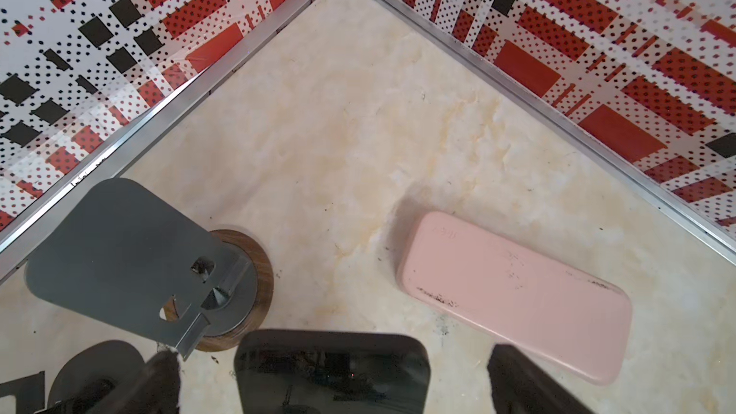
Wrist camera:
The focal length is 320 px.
In the end effector's own frame, reaching the glossy black slab phone takes a move of 0.0 centimeters right, 3.5 centimeters down and 1.2 centimeters forward.
Only counting the approach direction, the pink rounded slab is forward of the fingertip plane by 11.6 centimeters.
Measured against the claw, the pink rounded slab lies right.
